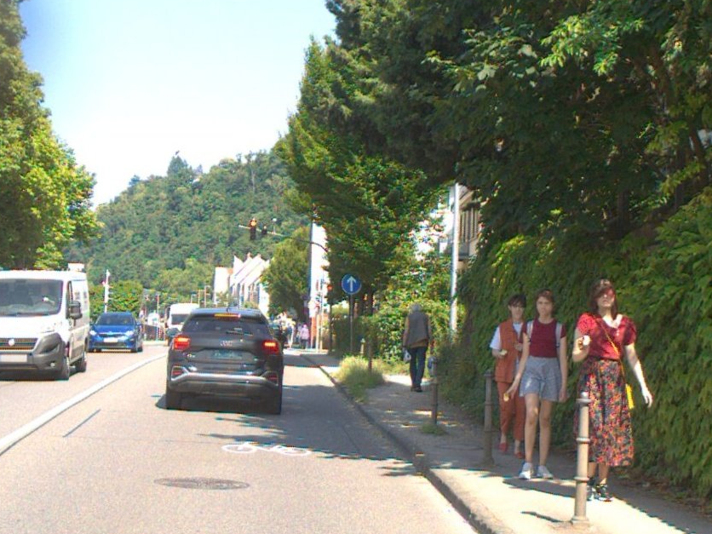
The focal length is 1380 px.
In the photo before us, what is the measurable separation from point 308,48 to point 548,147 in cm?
2503

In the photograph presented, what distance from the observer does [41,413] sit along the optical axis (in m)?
17.8

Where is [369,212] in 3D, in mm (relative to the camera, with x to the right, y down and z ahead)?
(349, -1419, 37763)

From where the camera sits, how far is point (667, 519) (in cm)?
985

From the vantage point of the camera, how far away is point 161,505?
33.8 ft

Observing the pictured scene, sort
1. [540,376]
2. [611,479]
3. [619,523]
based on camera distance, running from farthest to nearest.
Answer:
1. [540,376]
2. [611,479]
3. [619,523]

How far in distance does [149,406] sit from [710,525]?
39.1ft

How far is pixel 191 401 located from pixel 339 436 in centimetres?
552

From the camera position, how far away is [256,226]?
60.1m

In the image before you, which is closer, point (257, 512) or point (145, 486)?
point (257, 512)

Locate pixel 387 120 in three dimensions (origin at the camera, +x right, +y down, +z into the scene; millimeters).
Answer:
(382, -1758, 17530)

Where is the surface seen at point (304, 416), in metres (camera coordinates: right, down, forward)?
(-0.74, 2.07, 19.80)

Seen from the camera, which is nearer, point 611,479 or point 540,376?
point 611,479

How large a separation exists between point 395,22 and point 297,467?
23.2ft

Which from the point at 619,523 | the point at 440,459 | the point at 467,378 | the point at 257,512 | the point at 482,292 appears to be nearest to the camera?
the point at 619,523

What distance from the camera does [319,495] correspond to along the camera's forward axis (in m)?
11.3

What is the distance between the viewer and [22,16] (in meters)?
48.6

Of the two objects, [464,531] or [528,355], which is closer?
[464,531]

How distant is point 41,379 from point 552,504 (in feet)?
57.0

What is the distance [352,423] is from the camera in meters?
19.1

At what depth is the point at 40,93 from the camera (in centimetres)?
5088

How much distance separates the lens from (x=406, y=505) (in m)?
11.0

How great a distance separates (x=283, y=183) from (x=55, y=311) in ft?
85.0
